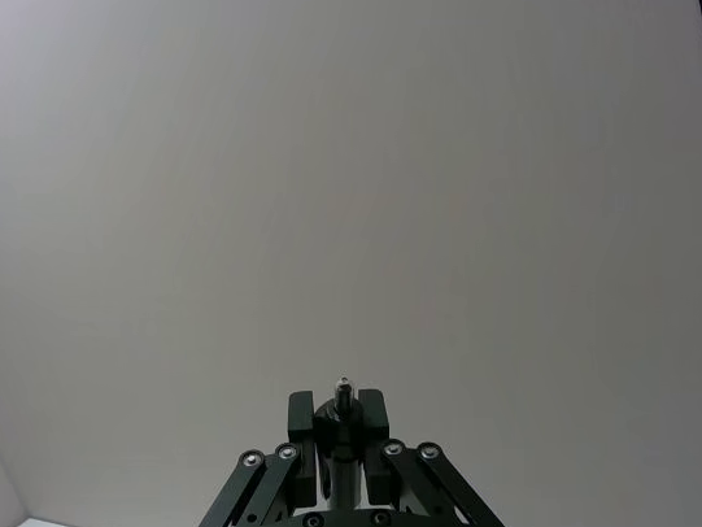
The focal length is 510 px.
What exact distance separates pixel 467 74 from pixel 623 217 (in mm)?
107

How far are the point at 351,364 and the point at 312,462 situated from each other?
0.783 ft

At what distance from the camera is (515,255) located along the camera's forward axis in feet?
0.971

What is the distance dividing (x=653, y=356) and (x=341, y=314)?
0.632ft

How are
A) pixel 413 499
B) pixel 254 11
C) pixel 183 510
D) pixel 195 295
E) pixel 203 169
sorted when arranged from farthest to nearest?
pixel 183 510
pixel 195 295
pixel 203 169
pixel 254 11
pixel 413 499

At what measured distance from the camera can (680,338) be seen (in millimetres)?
273

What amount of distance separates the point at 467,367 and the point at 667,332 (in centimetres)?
11.5

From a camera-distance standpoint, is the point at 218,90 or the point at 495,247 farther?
the point at 218,90

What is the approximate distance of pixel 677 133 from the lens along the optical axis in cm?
23.7

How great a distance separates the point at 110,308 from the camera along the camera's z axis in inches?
19.99

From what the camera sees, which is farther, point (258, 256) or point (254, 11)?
point (258, 256)

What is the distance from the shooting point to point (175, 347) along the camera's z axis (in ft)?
1.589

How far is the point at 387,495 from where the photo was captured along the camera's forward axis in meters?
0.147

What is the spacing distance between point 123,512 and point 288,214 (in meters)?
0.543

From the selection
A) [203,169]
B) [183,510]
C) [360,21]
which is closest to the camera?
[360,21]

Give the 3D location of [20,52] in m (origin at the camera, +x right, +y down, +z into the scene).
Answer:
(-0.294, -0.187, 0.432)

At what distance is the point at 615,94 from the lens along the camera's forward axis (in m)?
0.242

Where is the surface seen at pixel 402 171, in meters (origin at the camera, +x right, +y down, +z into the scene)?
(0.031, -0.055, 0.308)

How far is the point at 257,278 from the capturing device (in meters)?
0.400

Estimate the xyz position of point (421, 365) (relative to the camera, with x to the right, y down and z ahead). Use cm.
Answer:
(4.8, 7.0, 35.8)

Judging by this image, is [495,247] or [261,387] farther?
[261,387]

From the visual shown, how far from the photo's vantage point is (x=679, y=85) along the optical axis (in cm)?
23.0

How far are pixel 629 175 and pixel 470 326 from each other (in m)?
0.126
